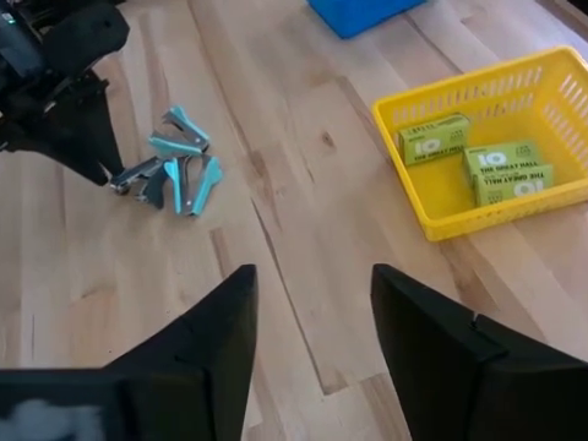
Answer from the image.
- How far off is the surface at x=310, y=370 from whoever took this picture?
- Roughly 27.3 cm.
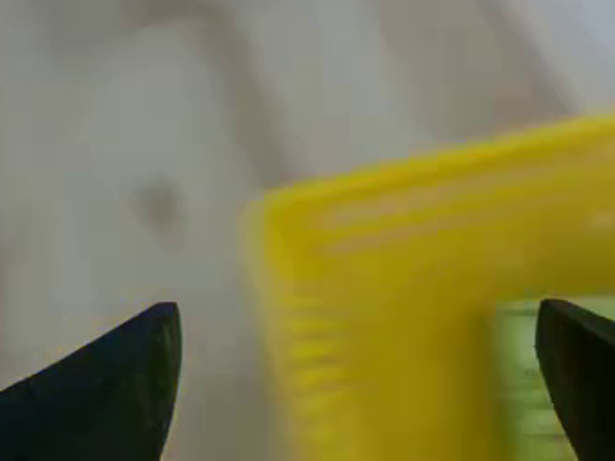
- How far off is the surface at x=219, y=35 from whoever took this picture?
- Roughly 22.0 cm.
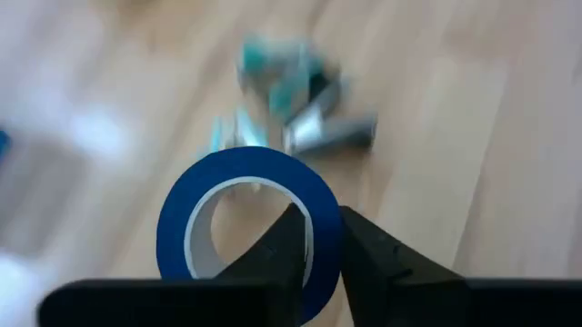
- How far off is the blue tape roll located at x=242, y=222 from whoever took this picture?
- Roughly 21.5 cm.
